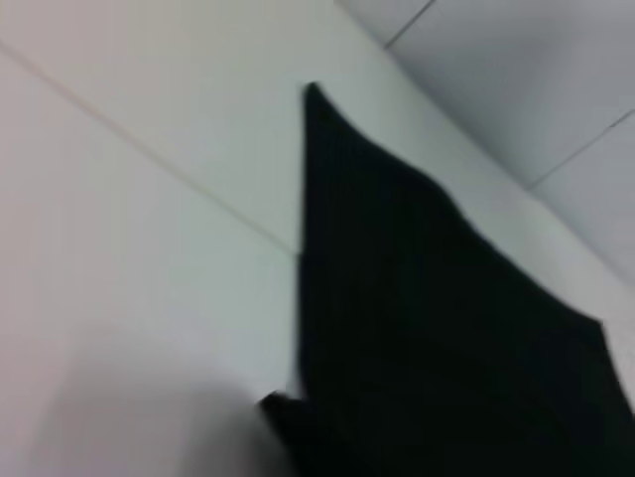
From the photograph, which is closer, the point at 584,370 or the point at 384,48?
the point at 584,370

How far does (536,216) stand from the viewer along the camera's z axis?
94.5cm

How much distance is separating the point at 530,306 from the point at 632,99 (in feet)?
1.479

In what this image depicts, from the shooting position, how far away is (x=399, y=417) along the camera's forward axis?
0.360 m

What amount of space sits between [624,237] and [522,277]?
19.44 inches

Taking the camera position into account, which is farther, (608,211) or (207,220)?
(608,211)

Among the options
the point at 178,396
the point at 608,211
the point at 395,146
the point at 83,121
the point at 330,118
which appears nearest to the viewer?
the point at 178,396

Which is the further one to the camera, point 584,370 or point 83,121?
point 584,370

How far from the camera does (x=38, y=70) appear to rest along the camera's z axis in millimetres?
321

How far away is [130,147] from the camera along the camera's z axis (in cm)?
33.6

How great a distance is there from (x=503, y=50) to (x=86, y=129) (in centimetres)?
70.7

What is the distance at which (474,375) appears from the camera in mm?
464

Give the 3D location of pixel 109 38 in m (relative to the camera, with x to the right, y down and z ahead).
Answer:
(-0.127, -0.129, 0.387)

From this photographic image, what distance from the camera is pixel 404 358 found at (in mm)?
405

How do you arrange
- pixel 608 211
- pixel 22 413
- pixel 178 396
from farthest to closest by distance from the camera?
pixel 608 211 > pixel 178 396 > pixel 22 413

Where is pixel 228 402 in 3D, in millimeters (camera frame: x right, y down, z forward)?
(-37, 73, 275)

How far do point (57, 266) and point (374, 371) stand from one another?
199mm

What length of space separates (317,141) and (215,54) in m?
0.108

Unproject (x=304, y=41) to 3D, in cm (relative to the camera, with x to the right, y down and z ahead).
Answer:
(-0.7, -21.7, 65.5)

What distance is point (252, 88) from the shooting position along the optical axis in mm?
493

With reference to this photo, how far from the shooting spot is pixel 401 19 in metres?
0.846

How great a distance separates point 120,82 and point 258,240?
0.126m

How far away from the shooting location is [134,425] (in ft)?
0.769
